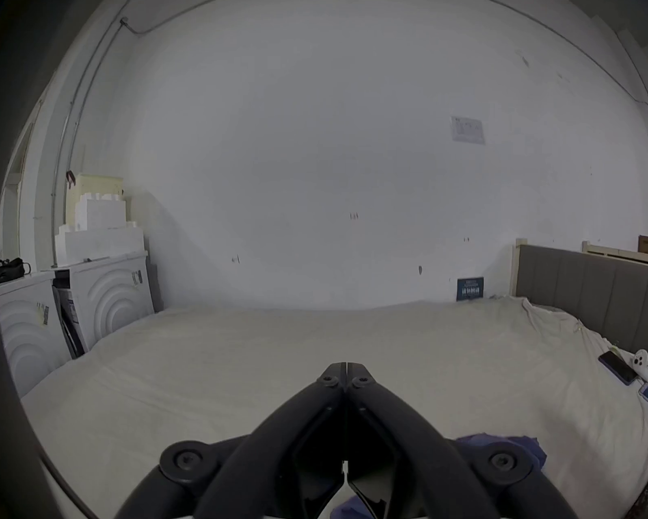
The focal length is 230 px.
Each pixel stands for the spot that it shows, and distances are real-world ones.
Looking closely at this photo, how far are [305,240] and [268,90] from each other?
2.958 ft

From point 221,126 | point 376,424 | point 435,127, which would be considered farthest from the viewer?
point 221,126

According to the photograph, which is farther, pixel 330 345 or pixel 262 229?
pixel 262 229

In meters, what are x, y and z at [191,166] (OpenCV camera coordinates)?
(-0.804, -0.555, 1.175)

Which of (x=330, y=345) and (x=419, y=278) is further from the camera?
(x=419, y=278)

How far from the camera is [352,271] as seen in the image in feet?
3.778

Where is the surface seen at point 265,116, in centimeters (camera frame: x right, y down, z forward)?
(-33.9, -78.6, 109.6)

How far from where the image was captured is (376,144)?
1.063 meters

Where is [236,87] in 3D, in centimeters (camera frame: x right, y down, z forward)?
(-55.1, -103.3, 108.5)

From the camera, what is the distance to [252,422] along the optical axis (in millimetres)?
398

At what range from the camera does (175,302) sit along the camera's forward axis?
129.5 cm

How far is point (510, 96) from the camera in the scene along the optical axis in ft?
2.968

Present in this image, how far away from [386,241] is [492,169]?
0.771 meters

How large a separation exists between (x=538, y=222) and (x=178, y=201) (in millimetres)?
2223

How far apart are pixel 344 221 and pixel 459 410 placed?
93.9 centimetres

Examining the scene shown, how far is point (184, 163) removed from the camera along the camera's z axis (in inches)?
46.34

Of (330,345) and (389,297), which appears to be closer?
(330,345)

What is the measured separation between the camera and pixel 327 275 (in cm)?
116.6

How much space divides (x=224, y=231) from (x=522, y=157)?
1.829 metres

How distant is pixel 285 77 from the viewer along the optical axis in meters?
1.051

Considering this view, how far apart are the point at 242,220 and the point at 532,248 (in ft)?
5.017

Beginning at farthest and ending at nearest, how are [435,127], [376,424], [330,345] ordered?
[435,127] > [330,345] > [376,424]

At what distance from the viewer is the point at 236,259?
47.63 inches
